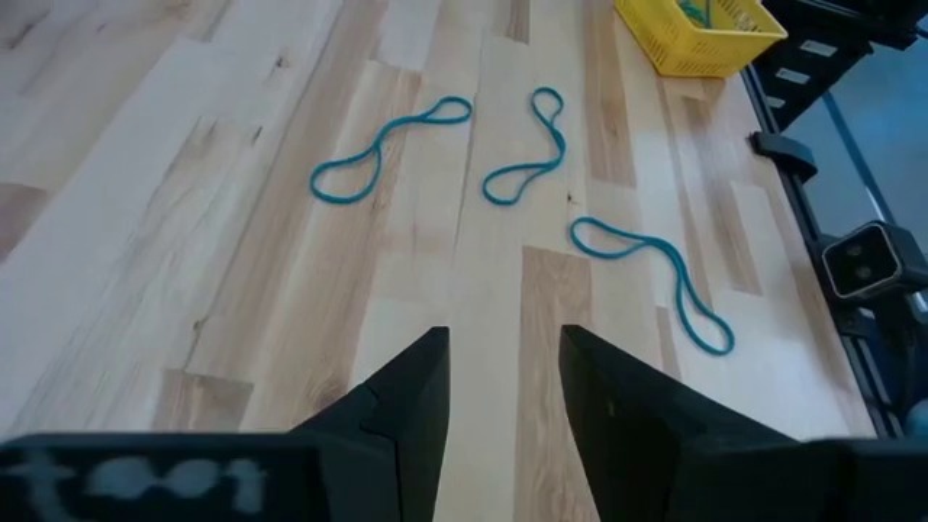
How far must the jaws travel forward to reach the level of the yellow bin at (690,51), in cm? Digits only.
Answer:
36.5
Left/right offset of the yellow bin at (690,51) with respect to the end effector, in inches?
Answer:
right by 7.5
